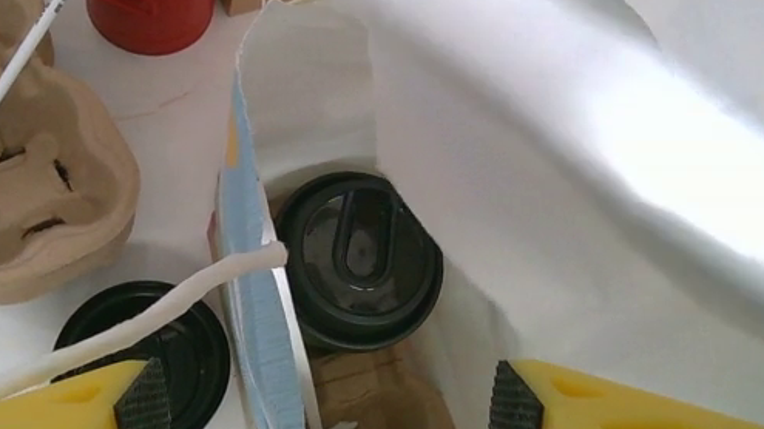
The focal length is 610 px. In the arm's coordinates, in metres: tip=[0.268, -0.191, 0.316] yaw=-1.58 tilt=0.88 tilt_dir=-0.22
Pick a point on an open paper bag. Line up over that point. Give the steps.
Open paper bag: pixel (261, 326)
Going straight down, the gripper lands at: (272, 401)
Offset right in the picture ≈ -0.003 m
Offset up in the picture ≈ 0.017 m
Picture right, in the arm's axes = (cos(yaw), sin(yaw)) = (cos(-1.58), sin(-1.58)) = (-0.009, -1.000)
Picture up, in the arm's axes = (-sin(yaw), cos(yaw)) = (1.000, -0.009)
Move = offset right × picture right + offset up × picture up = -0.003 × (-0.009, -1.000) + 0.017 × (1.000, -0.009) = (0.017, 0.003) m
Goal = tip + move = (0.268, -0.191) + (0.017, 0.003) = (0.285, -0.188) m
Distance to move = √(0.017² + 0.003²) = 0.017 m
Lined up before moving (within 0.02 m)? 0.017 < 0.02, so yes
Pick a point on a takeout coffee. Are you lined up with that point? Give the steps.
Takeout coffee: pixel (357, 260)
Going straight down, the gripper lands at: (272, 401)
Offset right in the picture ≈ 0.059 m
Offset up in the picture ≈ 0.068 m
Picture right, in the arm's axes = (cos(yaw), sin(yaw)) = (cos(-1.58), sin(-1.58)) = (-0.009, -1.000)
Picture up, in the arm's axes = (-sin(yaw), cos(yaw)) = (1.000, -0.009)
Move = offset right × picture right + offset up × picture up = 0.059 × (-0.009, -1.000) + 0.068 × (1.000, -0.009) = (0.067, -0.060) m
Goal = tip + move = (0.268, -0.191) + (0.067, -0.060) = (0.335, -0.251) m
Distance to move = √(0.067² + (-0.060)²) = 0.090 m
Lined up (within 0.02 m)? 0.090 ≥ 0.02, so no
